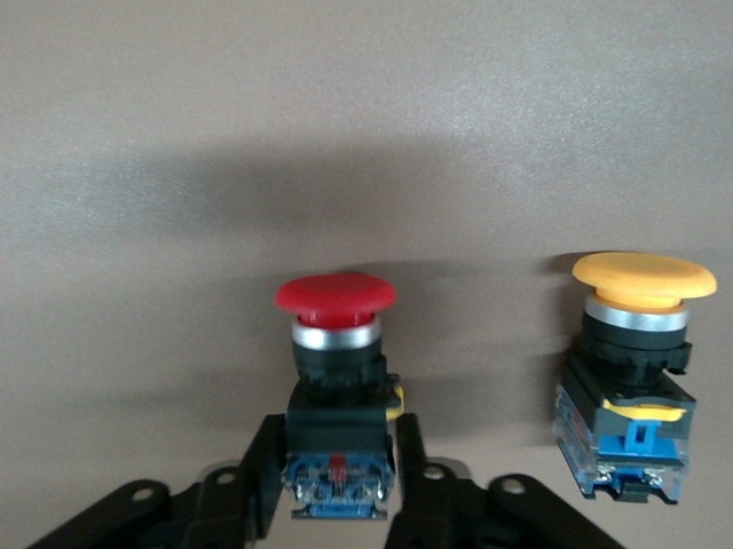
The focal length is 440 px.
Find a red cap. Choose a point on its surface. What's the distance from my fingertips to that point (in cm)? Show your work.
Where the fingertips would meet: at (340, 437), depth: about 16.4 cm
Red cap: at (339, 300), depth: about 14.0 cm
Ahead = object depth - fingertip depth = 14.0 - 16.4 = -2.4 cm
Right of the fingertips: about 0.1 cm
Down from the fingertips: about -5.2 cm
Total distance = sqrt(ahead^2 + right^2 + down^2) = sqrt((-2.4)^2 + 0.1^2 + (-5.2)^2) = 5.7 cm
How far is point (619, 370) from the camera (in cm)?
13.6
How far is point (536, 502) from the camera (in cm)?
10.2
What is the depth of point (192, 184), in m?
0.159
